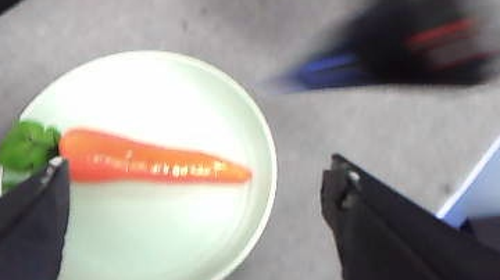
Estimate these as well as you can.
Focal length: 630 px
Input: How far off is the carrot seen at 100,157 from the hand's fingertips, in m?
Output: 0.328 m
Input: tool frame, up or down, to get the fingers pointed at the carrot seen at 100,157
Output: down
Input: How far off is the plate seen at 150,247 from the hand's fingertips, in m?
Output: 0.333 m
